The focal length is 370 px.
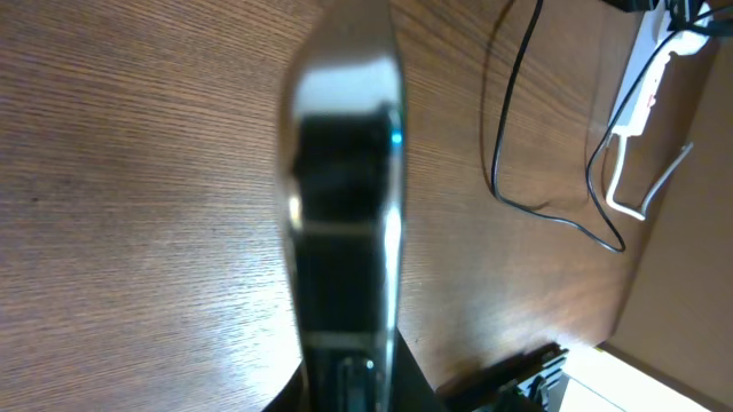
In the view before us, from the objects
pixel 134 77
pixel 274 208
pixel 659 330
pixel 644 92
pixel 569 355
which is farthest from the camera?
pixel 659 330

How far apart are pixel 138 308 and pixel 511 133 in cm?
31.3

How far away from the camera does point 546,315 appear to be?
521 millimetres

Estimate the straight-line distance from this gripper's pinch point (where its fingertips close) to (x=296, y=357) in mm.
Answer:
176

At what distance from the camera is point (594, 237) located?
0.552 meters

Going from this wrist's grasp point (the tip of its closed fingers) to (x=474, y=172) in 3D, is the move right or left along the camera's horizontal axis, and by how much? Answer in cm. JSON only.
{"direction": "right", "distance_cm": 9.3}

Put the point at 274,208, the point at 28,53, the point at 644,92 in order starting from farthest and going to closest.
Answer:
the point at 644,92 > the point at 274,208 > the point at 28,53

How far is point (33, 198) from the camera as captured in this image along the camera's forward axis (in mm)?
144

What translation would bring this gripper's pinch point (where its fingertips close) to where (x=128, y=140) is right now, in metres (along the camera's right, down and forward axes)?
(-0.101, -0.062, 0.063)

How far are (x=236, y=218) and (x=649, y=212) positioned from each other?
79.7 cm

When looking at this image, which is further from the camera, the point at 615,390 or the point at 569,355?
the point at 615,390

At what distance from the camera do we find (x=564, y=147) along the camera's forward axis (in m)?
0.412

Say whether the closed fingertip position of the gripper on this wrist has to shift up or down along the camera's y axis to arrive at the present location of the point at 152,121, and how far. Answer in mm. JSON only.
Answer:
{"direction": "up", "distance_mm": 71}

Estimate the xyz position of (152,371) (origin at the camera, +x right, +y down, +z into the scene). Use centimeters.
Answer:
(-11.1, 8.5, 19.1)

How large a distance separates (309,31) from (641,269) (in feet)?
2.833

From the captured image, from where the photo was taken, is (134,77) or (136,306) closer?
(134,77)

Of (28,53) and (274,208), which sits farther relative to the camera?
(274,208)

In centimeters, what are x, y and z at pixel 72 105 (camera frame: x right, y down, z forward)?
(-11.5, -3.9, 14.3)

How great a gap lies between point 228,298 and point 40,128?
115mm

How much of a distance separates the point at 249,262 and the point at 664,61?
1.793 ft

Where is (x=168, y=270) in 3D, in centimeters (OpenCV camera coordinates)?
(-9.8, 3.2, 18.3)

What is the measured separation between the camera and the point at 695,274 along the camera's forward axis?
0.706 metres

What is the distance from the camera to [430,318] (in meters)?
0.338

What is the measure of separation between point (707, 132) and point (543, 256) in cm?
52.9

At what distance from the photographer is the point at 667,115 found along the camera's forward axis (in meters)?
0.614

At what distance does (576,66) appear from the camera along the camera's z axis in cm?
38.2

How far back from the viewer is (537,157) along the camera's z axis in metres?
0.382
